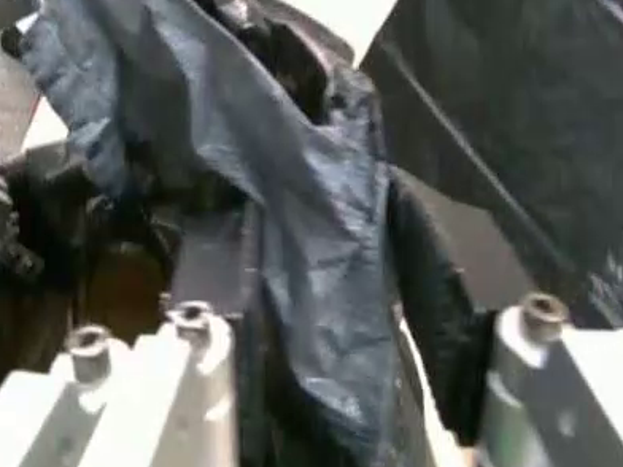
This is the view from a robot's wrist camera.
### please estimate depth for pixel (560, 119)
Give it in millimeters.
404 millimeters

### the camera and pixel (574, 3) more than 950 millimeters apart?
no

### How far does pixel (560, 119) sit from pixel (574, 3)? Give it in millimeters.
65 millimeters

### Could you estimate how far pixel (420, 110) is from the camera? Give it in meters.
0.455 meters

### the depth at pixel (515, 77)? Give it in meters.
0.418 meters

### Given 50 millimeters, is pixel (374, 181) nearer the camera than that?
no

